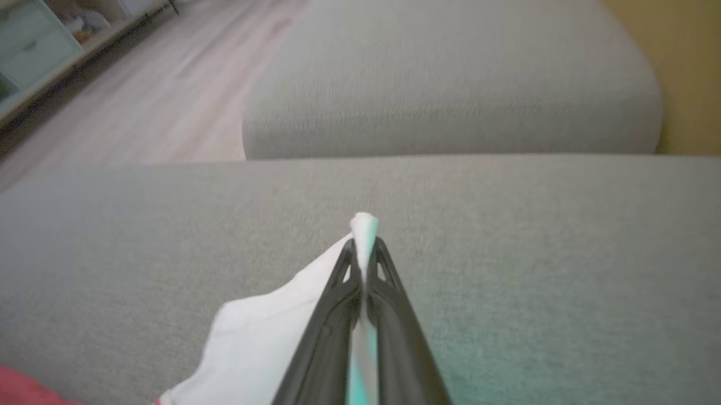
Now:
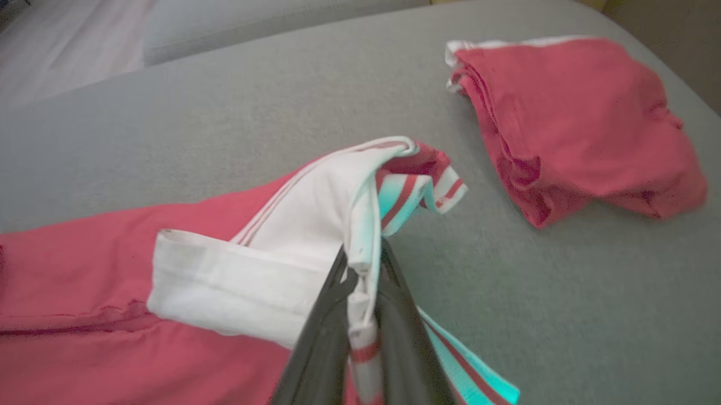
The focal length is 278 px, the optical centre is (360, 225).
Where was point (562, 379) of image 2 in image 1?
out of view
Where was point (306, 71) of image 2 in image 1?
[525, 352]
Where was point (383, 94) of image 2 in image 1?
out of view
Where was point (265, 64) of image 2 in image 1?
[424, 277]
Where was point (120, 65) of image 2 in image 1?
[234, 89]
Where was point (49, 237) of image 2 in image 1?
out of view
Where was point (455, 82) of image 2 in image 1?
out of view
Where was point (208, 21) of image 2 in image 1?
[328, 99]
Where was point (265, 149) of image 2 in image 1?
out of view
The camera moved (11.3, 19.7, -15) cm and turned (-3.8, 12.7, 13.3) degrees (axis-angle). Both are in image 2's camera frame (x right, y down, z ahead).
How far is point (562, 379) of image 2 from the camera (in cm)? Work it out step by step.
Match in image 1: out of view, so can't triangulate
Depth ≈ 14.9 cm
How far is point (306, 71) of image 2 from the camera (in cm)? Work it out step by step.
Match in image 1: (525, 352)
Lens distortion: small
With the camera's turn undone = (525, 352) rotated by (3.8, -12.7, -13.3) degrees = (467, 289)
Parallax in y = 289 - 71 = 218 px
Pixels from centre = 289 - 225 = 64 px
Depth = (focal length × move down - pixels from centre × move ahead) / parallax = (278 × 19.7 - 64 × (-15)) / 218 = (5476.6 - (-960)) / 218 = 6436.6 / 218 = 29.5 cm
